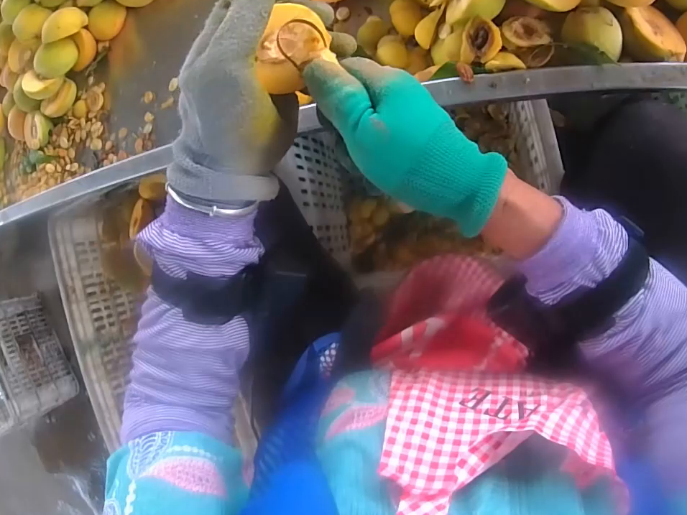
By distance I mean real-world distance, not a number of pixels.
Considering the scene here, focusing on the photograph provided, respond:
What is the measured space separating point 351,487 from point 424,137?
0.188m

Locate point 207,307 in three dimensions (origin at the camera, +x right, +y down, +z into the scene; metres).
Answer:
(-0.093, 0.034, 0.292)

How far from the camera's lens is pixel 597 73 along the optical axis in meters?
0.275

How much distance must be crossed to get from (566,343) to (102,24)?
61.9 centimetres

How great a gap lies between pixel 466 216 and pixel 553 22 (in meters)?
0.199

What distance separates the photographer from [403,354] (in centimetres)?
39.9

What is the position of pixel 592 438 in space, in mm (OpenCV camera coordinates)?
(132, 94, 192)

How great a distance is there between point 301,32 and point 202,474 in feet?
0.932

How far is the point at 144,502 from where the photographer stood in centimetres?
20.5

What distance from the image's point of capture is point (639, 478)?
202 mm

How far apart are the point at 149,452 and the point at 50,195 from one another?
0.385 metres

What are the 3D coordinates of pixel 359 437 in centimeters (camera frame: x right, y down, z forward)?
(0.9, 10.3, 23.8)

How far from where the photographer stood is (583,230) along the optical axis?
0.222 m

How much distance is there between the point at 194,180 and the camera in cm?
25.0

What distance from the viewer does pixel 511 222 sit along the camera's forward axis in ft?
0.744

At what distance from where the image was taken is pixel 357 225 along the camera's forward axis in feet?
2.582

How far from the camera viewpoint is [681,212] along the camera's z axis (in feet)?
0.801
